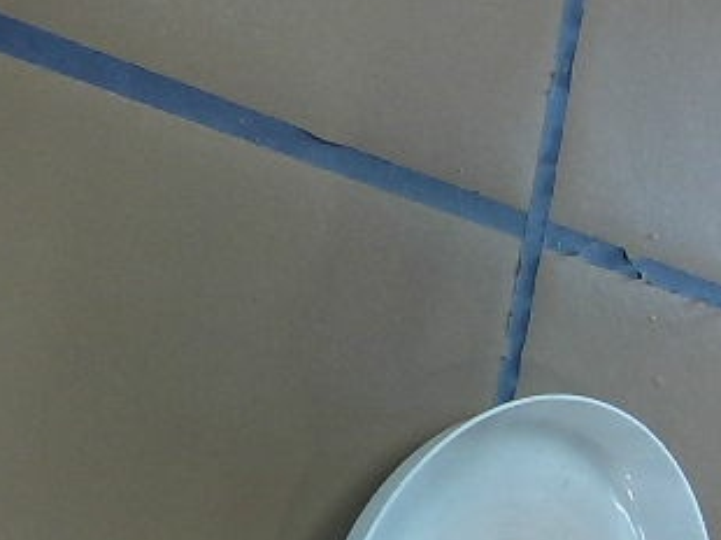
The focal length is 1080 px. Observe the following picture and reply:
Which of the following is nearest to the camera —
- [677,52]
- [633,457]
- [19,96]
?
[19,96]

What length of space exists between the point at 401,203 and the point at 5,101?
13.8cm

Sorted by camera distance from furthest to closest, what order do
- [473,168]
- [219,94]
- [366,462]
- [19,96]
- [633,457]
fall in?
[633,457] > [473,168] > [366,462] > [219,94] > [19,96]

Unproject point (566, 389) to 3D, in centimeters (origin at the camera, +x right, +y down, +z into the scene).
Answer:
(7.6, 4.5, 41.2)

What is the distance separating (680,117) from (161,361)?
9.74 inches

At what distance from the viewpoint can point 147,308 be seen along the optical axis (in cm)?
30.8

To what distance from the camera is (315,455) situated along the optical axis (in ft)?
1.129

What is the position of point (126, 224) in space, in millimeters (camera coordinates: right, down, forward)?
(-67, -13, 304)

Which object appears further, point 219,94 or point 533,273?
point 533,273

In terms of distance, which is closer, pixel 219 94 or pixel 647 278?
pixel 219 94

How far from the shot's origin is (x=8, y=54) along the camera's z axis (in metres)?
0.282

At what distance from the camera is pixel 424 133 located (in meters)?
0.370

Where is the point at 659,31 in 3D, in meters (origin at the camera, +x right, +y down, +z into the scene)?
(0.116, -0.094, 0.442)

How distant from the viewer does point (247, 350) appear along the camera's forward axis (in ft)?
1.079

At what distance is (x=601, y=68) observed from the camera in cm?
42.2

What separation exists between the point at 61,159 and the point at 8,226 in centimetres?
2.4

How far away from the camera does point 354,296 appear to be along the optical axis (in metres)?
0.353

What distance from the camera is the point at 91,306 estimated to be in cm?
29.8

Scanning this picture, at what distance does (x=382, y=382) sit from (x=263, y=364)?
47mm

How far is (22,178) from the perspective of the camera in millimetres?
285

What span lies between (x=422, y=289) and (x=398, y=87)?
68 millimetres

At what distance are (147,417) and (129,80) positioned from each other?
97mm
